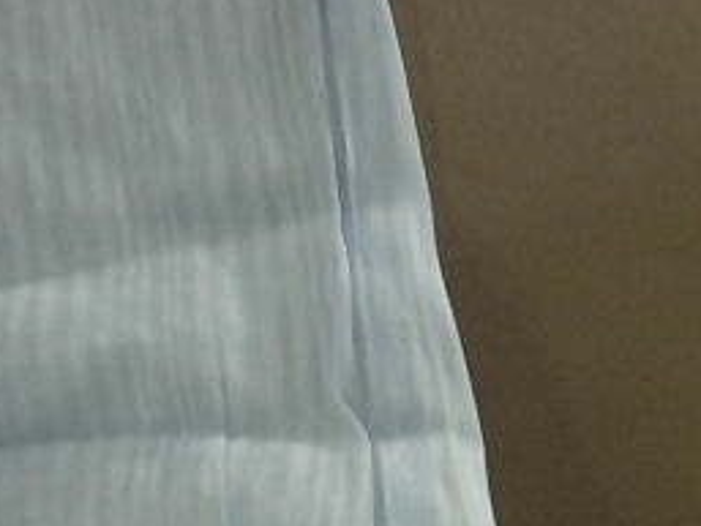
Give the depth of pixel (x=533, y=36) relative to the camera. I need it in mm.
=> ~242 millimeters
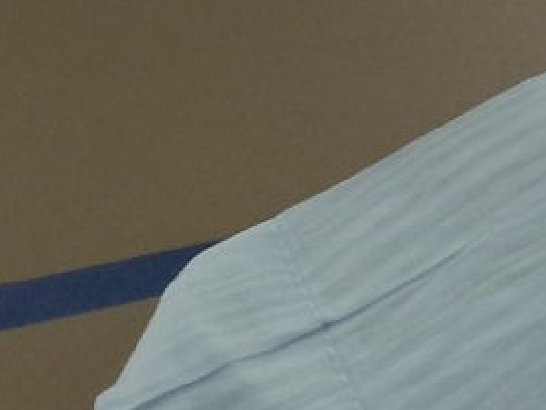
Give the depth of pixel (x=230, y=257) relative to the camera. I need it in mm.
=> ~190 millimeters
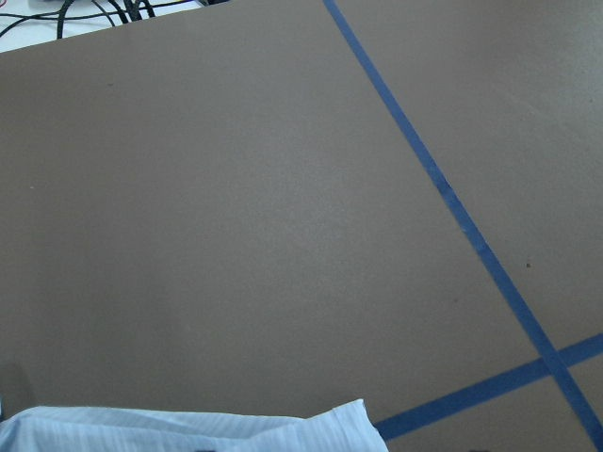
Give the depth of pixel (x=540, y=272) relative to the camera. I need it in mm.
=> ~277 millimeters
